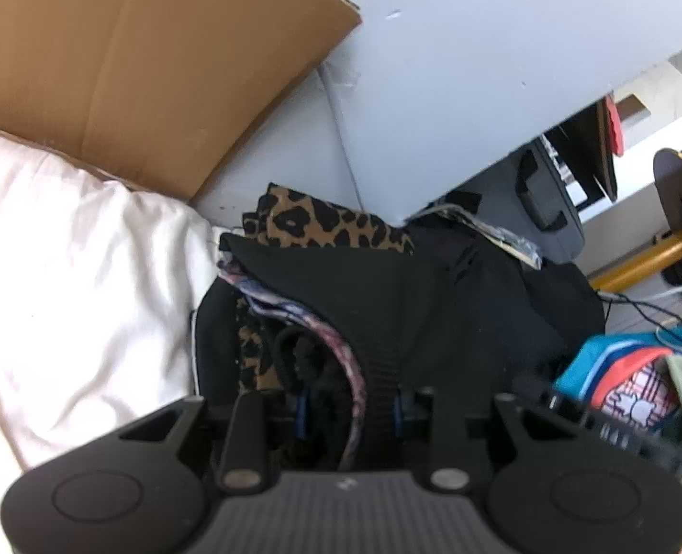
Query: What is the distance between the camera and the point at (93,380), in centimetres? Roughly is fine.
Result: about 14 cm
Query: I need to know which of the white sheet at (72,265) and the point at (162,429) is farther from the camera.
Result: the white sheet at (72,265)
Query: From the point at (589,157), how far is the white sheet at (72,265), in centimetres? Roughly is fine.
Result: about 70 cm
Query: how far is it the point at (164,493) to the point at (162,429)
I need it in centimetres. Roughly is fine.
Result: about 3 cm
